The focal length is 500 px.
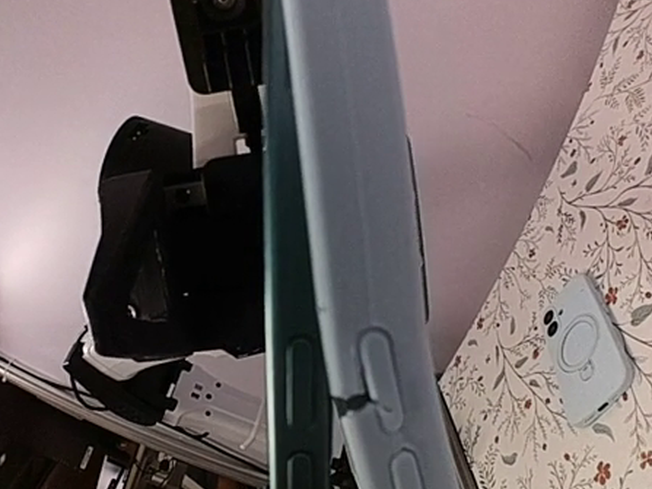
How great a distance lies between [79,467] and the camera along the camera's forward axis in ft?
2.786

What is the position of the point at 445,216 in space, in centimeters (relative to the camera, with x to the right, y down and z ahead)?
(17.2, -4.0, 70.3)

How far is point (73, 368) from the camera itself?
410 mm

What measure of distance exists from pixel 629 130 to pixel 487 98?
9.12 inches

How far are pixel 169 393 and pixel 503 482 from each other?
0.355m

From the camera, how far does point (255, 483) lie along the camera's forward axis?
31.26 inches

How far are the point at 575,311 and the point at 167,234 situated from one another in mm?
412

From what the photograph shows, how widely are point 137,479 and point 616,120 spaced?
1056 mm

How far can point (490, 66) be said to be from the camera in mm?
646

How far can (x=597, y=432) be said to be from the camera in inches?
14.06

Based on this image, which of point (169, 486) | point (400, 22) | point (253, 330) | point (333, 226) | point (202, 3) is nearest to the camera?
point (333, 226)

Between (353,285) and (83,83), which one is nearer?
(353,285)

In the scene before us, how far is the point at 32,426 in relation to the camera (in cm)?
83.8

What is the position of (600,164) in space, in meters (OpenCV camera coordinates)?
(0.313, -0.092, 0.505)

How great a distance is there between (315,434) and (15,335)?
2.884 ft

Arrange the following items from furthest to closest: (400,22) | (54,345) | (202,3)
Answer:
(54,345), (400,22), (202,3)

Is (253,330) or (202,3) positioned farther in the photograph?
(253,330)

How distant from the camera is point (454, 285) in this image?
0.732 metres

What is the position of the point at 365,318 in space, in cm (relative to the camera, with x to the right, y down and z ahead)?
(0.4, 0.8, 5.5)

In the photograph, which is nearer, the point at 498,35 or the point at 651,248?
the point at 651,248

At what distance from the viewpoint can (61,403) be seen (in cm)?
74.9

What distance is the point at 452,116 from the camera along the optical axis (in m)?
0.665

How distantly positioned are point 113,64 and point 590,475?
73.8 centimetres
